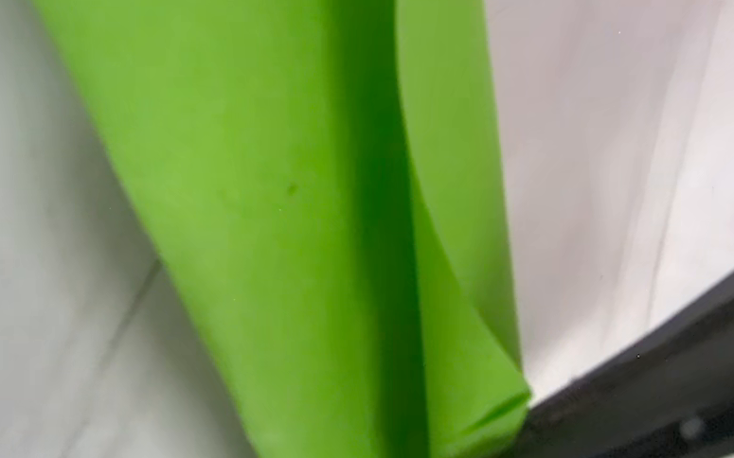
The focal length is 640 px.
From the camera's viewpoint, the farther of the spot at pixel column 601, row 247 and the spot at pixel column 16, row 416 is the spot at pixel column 601, row 247.
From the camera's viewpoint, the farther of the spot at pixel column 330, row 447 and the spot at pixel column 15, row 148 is the spot at pixel column 330, row 447.
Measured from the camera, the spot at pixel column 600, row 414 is 77 mm away.
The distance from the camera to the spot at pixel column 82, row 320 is 67 mm.
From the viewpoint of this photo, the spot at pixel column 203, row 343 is 78 mm away.
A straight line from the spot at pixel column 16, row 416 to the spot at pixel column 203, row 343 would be 22 mm long.
